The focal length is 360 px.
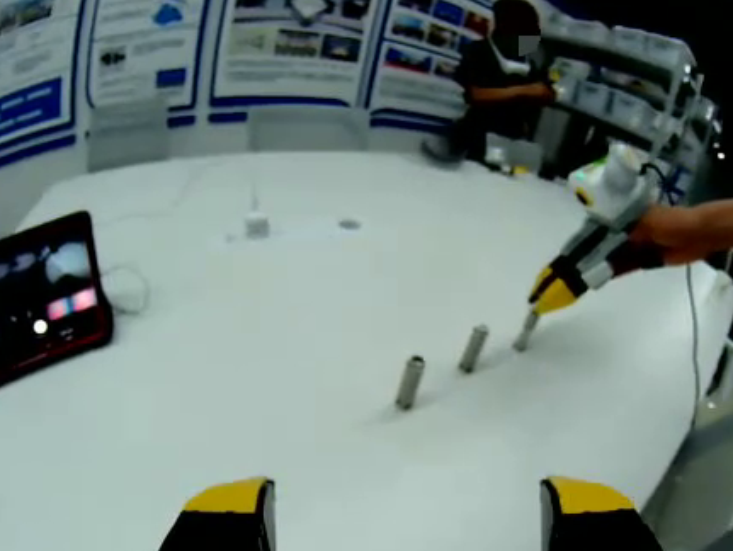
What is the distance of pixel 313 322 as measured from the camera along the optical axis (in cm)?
39.7

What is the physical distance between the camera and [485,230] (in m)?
0.736

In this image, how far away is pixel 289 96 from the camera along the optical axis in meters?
2.020

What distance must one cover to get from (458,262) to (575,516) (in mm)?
525

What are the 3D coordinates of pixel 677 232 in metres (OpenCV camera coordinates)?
(0.313, -0.056, 0.266)

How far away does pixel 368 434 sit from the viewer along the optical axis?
0.281 metres

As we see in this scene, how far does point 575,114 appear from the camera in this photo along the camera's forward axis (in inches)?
90.74

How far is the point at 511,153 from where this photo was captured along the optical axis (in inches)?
61.39

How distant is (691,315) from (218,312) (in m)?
0.959

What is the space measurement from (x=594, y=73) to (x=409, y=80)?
214.0cm

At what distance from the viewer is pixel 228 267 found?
467 millimetres

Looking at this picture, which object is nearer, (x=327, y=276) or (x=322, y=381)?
(x=322, y=381)

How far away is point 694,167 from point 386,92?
9.433 feet

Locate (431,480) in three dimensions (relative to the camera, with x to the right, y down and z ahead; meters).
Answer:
(0.048, 0.160, 0.247)

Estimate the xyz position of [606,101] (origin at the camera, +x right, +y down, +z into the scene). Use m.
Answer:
(1.694, -1.348, 1.995)

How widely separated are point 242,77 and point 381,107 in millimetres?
990

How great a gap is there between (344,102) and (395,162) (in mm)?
1347

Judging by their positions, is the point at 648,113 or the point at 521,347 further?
the point at 648,113

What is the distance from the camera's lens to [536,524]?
0.695 feet

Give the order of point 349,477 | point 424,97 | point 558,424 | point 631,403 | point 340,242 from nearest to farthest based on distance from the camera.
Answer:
point 349,477
point 558,424
point 631,403
point 340,242
point 424,97

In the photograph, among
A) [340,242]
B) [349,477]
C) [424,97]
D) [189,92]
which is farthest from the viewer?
[424,97]

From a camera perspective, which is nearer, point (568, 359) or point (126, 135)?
point (568, 359)

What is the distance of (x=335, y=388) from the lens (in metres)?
0.320
